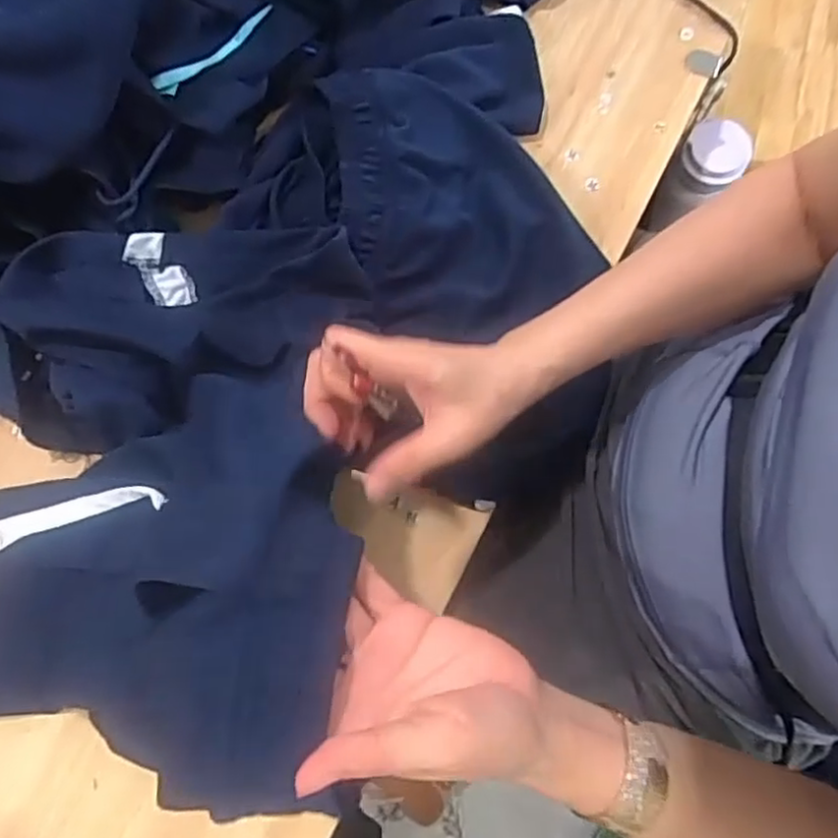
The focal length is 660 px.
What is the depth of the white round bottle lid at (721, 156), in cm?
65.8
